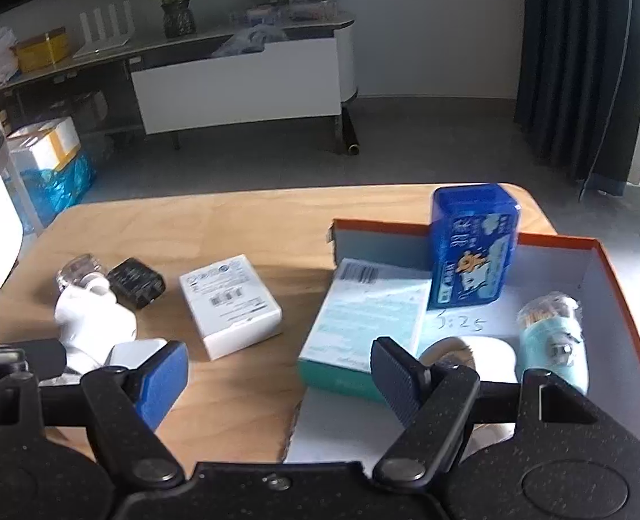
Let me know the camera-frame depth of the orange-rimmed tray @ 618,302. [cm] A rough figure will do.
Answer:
24
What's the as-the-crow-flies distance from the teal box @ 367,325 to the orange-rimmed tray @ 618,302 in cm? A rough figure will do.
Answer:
18
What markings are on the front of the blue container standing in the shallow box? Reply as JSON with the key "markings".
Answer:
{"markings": "cartoon animal pictures and white lettering"}
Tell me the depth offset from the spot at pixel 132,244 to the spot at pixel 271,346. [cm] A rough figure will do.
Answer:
-11
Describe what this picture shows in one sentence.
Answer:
A black gripper with blue pads is held over a light wooden table with a small white box, some white and black items, and an open shallow box holding a blue container, a white and teal box and a clear-topped container, with a desk and dark curtain in the background.
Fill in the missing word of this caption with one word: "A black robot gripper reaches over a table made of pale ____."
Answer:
Wood
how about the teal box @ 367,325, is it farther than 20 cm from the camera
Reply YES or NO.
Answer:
YES
